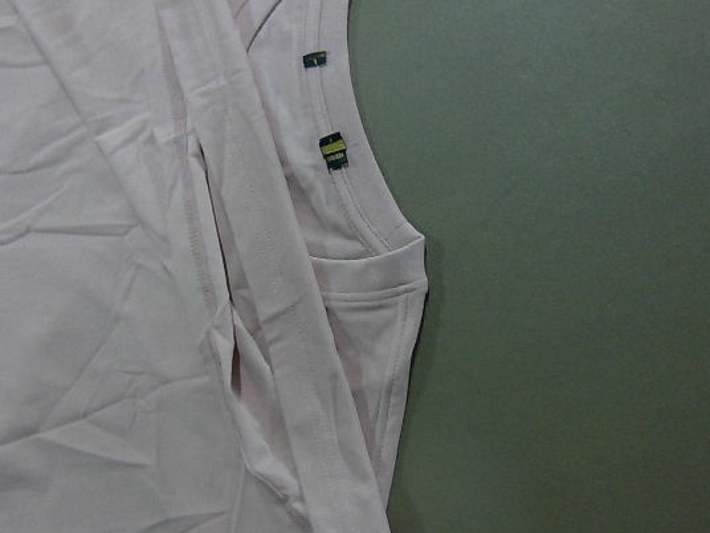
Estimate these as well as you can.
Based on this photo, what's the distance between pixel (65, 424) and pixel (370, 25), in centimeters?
approx 26.6 centimeters
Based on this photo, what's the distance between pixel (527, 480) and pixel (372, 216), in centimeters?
approx 13.6 centimeters
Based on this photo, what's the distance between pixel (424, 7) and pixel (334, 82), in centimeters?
approx 5.7 centimeters
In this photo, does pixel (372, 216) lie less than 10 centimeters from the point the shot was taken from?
nope
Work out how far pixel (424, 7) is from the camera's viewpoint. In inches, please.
The camera is 11.8 inches from pixel (424, 7).
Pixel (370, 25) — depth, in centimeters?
About 30.7 centimeters from the camera.
